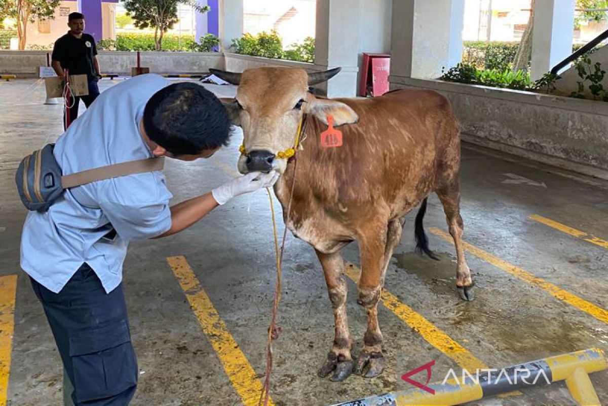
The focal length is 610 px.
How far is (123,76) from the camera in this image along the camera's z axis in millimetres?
21438

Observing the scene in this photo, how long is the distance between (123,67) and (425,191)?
768 inches

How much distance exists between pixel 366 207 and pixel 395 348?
966mm

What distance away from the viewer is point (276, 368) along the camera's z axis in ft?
11.8

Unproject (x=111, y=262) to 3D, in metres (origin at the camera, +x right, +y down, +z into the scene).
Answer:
(-0.76, 0.23, 2.42)

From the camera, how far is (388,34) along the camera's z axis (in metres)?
17.8

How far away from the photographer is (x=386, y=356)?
3.74m

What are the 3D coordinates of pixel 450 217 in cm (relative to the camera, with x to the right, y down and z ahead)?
(114, 12, 477)

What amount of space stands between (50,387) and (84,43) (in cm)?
650

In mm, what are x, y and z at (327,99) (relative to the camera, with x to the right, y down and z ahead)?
(128, -576, 3408)

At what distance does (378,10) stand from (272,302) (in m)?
14.8

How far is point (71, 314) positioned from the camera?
236cm

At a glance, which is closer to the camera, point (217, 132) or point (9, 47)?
point (217, 132)

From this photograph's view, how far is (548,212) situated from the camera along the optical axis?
6.62 m

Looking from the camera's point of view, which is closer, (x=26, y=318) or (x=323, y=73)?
(x=323, y=73)

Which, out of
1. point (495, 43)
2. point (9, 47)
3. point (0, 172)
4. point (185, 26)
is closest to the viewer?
point (0, 172)

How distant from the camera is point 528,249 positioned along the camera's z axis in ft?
18.1

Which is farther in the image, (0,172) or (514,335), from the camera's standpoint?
(0,172)

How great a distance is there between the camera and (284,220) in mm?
3504

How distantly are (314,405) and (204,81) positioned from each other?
17399 millimetres

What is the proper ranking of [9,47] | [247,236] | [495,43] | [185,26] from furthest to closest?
[185,26], [9,47], [495,43], [247,236]

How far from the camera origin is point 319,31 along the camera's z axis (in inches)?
574

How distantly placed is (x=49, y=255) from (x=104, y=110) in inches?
23.0
